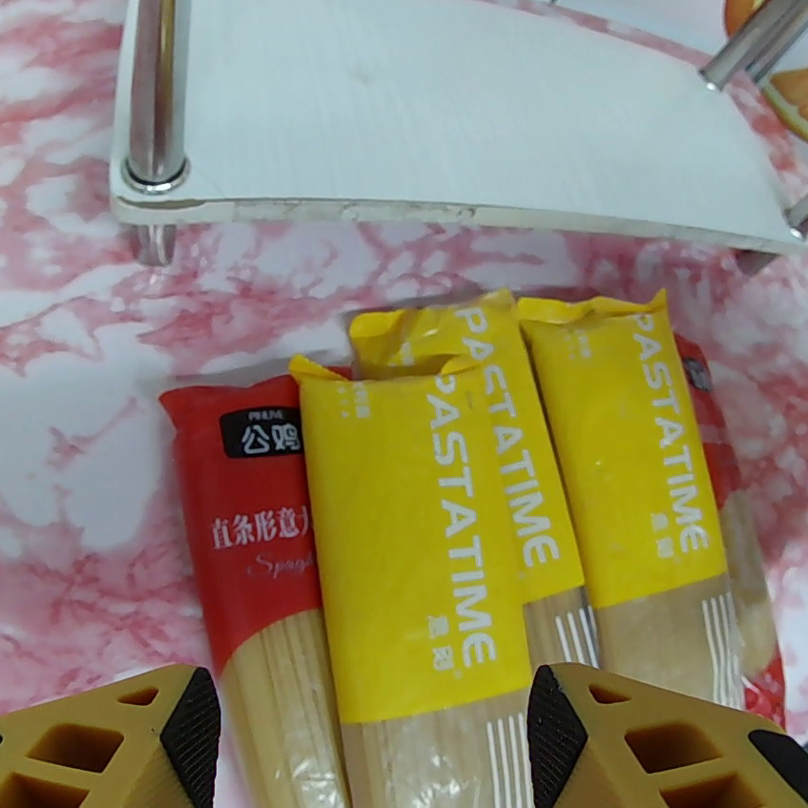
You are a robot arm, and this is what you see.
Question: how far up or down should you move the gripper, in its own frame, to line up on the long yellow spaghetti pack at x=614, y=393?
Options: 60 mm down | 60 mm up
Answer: 60 mm down

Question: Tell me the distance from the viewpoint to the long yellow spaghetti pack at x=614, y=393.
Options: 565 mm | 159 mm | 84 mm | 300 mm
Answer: 300 mm

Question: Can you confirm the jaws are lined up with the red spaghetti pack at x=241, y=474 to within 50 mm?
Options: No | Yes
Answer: No

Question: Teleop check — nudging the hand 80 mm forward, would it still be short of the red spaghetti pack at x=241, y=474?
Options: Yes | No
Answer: Yes

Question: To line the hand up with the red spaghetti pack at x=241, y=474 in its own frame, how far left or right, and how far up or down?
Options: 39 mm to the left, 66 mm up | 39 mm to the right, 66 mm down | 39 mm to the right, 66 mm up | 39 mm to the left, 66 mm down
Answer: 39 mm to the left, 66 mm down

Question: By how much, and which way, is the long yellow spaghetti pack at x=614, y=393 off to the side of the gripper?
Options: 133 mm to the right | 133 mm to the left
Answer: 133 mm to the right

